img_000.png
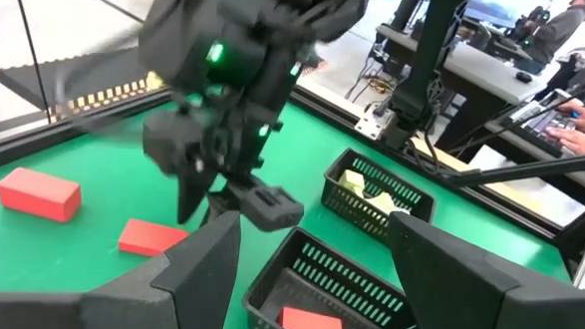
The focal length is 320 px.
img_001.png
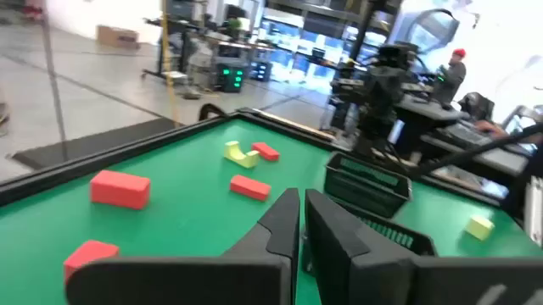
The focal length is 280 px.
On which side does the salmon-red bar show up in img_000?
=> left
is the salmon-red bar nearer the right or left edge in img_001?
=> left
